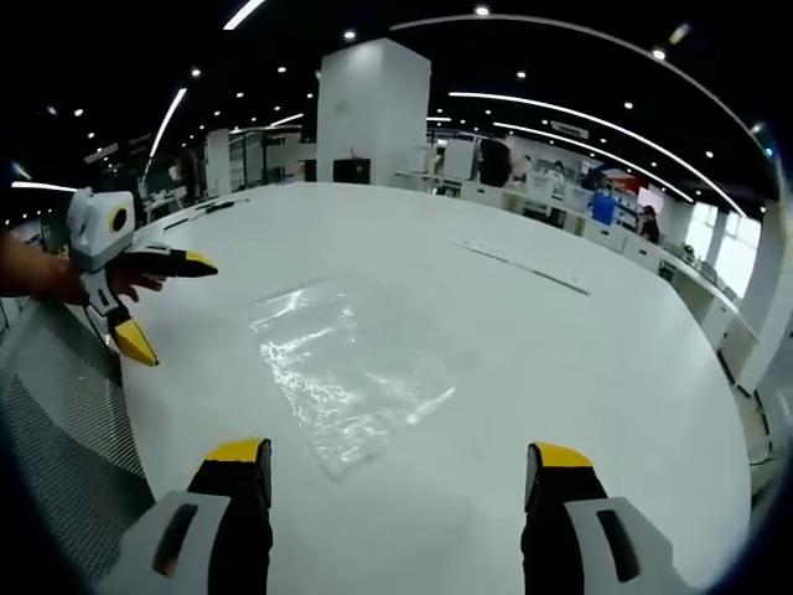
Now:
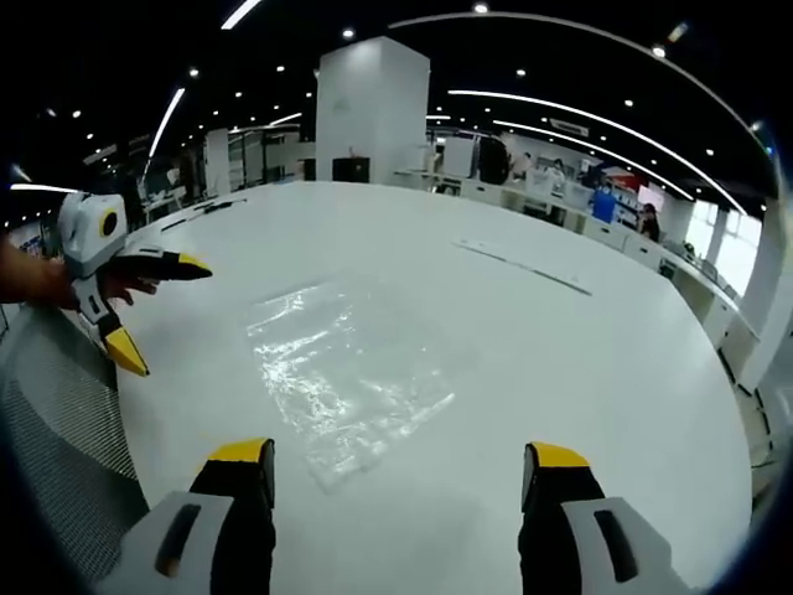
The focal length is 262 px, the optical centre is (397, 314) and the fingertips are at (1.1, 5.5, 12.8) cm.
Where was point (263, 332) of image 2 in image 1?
[268, 328]
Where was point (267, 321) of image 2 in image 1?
[271, 317]
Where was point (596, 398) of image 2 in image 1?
[594, 394]
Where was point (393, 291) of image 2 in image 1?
[395, 291]
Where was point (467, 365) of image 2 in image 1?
[467, 365]
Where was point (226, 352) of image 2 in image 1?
[231, 347]
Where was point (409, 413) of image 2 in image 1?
[413, 405]
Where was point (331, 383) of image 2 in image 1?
[336, 377]
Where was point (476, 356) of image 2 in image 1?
[476, 357]
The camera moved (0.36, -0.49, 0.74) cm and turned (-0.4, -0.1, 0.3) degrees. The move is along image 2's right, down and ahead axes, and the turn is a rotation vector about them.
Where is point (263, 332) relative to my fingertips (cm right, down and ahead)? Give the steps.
In image 1: (268, 328)
Lens distortion: small
With the camera's turn undone = (268, 328) rotated by (0.4, 0.1, -0.3) degrees = (269, 327)
Parallax in x = 269 - 263 = 6 px, too small to triangulate
Estimated depth ≈ 24.8 cm
Right of the camera ≈ -14.0 cm
Down from the camera ≈ 1.9 cm
Offset = (right, down, depth) - fingertips = (-14.0, 1.9, 24.8) - (1.1, 5.5, 12.8) = (-15.1, -3.6, 12.0) cm
If I closed now, would that point be between the fingertips? no
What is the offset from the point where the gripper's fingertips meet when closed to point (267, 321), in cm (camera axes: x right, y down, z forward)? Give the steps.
In image 1: (271, 317)
Lens distortion: small
With the camera's turn undone = (271, 317) rotated by (0.4, 0.1, -0.3) degrees = (272, 316)
Parallax in x = 272 - 267 = 5 px, too small to triangulate
Estimated depth ≈ 26.4 cm
Right of the camera ≈ -14.4 cm
Down from the camera ≈ 0.7 cm
Offset = (right, down, depth) - fingertips = (-14.4, 0.7, 26.4) - (1.1, 5.5, 12.8) = (-15.5, -4.8, 13.6) cm
If I closed now, would that point be between the fingertips? no
